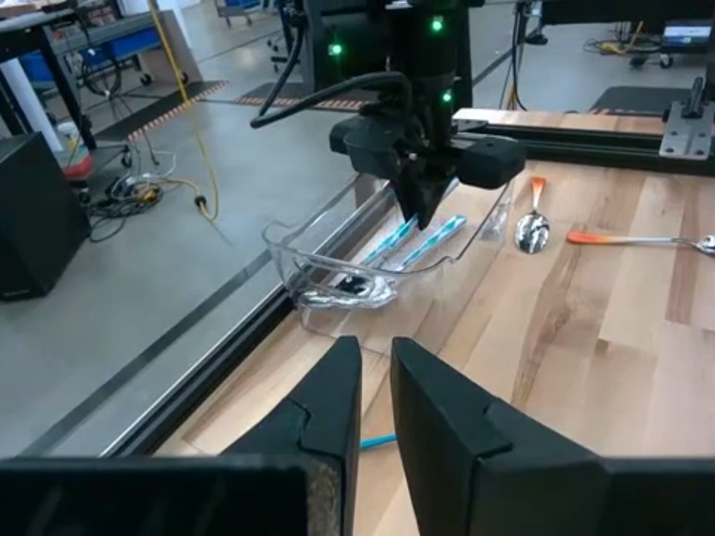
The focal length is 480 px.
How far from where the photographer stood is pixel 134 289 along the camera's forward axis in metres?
2.095

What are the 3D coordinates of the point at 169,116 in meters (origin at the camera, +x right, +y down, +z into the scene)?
(-1.616, -1.292, 4.037)

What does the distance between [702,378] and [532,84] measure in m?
3.513

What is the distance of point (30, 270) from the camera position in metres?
2.044

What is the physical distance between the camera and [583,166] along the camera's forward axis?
657 mm

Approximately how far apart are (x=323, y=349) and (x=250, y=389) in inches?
2.96

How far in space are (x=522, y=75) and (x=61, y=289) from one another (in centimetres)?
333.5

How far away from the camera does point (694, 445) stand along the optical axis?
0.330 m

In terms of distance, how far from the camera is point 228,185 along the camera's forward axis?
284.8cm

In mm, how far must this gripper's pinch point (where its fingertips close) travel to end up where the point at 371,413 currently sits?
289

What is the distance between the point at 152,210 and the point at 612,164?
2553 millimetres

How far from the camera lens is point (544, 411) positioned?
366mm

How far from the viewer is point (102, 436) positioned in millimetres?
1450

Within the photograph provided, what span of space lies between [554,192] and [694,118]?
247 mm

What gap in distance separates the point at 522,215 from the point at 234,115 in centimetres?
366.9

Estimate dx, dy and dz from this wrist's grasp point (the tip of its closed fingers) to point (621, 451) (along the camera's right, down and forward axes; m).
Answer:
(0.174, 0.105, 0.223)

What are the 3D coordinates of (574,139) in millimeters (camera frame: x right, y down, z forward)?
(306, -183, 700)

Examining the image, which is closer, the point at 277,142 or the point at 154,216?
the point at 154,216

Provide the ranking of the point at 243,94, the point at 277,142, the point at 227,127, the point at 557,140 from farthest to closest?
the point at 243,94
the point at 227,127
the point at 277,142
the point at 557,140

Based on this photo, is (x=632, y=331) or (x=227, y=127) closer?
(x=632, y=331)

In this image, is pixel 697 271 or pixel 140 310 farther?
pixel 140 310

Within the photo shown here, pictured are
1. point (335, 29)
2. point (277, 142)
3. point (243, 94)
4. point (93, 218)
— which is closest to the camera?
point (335, 29)

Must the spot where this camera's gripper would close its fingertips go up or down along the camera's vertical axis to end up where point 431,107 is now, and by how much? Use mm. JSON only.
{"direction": "up", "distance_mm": 156}

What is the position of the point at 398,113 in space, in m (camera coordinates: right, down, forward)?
(0.033, -0.128, 0.405)

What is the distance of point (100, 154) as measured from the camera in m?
3.256

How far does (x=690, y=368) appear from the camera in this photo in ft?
1.245

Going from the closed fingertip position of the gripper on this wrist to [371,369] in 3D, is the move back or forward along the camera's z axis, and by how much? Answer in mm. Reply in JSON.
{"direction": "forward", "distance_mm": 309}
